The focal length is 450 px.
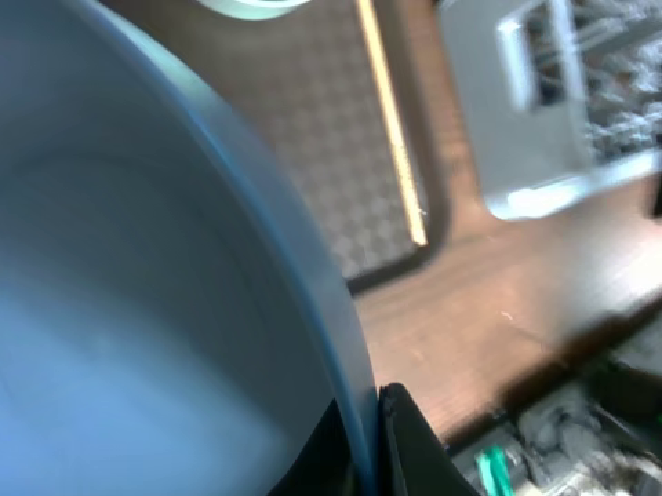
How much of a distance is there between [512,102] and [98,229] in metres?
0.266

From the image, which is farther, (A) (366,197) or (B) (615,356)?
(B) (615,356)

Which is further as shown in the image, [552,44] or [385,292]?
[385,292]

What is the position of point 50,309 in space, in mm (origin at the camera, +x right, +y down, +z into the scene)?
(-85, 19, 143)

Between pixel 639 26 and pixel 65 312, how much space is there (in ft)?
1.474

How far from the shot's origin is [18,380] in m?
0.146

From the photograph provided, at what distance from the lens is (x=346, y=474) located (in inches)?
2.40

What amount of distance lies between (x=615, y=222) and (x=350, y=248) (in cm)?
27.9

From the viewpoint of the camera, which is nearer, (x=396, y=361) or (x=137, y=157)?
(x=137, y=157)

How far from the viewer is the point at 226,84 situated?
11.03 inches

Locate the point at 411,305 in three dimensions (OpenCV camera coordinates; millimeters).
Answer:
(61, 43, 331)

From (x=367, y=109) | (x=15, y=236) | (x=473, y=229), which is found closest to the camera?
(x=15, y=236)

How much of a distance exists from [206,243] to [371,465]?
0.079 meters

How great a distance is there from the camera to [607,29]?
0.354 meters

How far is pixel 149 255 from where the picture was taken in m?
0.131

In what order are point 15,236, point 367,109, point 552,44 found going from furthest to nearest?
point 367,109 → point 552,44 → point 15,236

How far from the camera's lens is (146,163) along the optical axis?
0.121m

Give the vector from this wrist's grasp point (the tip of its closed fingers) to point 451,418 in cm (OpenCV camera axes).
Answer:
(8.8, 10.0, 25.0)

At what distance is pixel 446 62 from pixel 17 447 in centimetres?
33.4

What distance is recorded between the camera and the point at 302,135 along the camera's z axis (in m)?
0.297

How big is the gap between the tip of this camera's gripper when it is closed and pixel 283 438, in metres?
0.040

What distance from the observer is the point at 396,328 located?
32.7cm

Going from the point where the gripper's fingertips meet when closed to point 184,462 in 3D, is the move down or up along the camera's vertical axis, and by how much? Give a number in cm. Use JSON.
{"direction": "down", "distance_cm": 3.0}

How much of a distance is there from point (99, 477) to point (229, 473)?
0.043 metres

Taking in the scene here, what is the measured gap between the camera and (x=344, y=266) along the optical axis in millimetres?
308

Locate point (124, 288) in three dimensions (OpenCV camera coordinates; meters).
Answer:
(-0.060, 0.012, 0.136)

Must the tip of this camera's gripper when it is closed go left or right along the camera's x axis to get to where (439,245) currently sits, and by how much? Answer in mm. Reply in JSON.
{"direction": "right", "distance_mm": 75}
